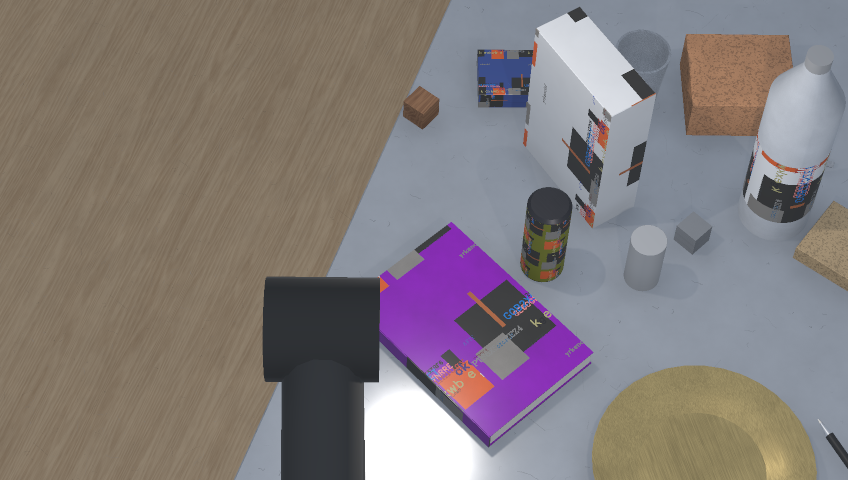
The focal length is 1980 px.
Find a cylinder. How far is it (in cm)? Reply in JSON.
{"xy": [645, 257], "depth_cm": 233.6}
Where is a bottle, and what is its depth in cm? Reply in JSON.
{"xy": [792, 148], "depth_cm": 228.4}
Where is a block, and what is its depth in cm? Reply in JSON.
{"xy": [692, 232], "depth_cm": 241.0}
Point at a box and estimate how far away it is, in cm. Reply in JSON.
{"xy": [503, 78], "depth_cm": 253.7}
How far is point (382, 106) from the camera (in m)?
3.688
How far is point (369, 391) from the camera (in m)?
2.315
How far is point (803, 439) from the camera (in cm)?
227.1
